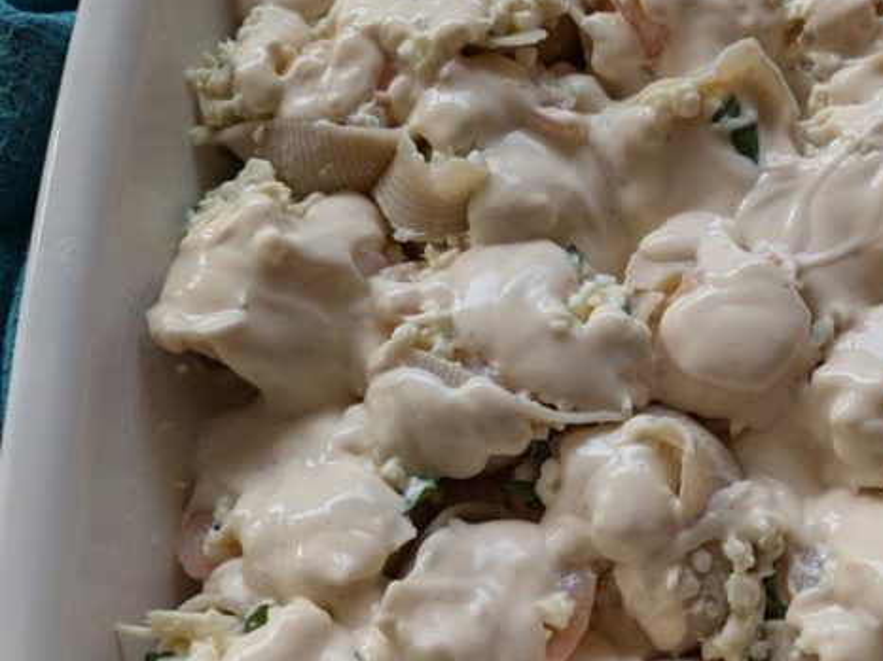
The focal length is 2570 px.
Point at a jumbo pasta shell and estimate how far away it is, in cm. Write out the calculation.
Pixel: (317, 154)
Edge pixels: (222, 141), (389, 163)
Span in pixels = sqrt((389 - 222)**2 + (163 - 141)**2) = 168 px
Physical span ~ 3.9 cm
Distance from the camera = focal length * physical span / span in pixels = 2570 * 3.9 / 168 = 59.7 cm
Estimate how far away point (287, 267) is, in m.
0.573
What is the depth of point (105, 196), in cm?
55.7
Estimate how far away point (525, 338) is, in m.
0.562
